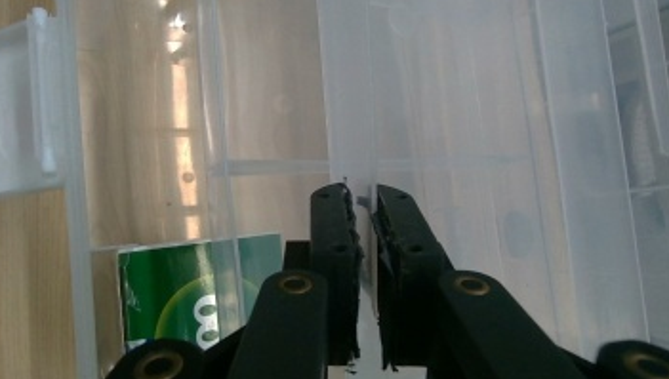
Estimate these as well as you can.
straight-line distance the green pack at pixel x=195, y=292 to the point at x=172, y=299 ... 1.0 cm
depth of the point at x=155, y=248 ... 17.5 cm
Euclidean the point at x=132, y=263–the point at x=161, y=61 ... 15.3 cm
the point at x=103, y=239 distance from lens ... 23.6 cm
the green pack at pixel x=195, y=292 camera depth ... 18.1 cm
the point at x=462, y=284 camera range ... 7.4 cm
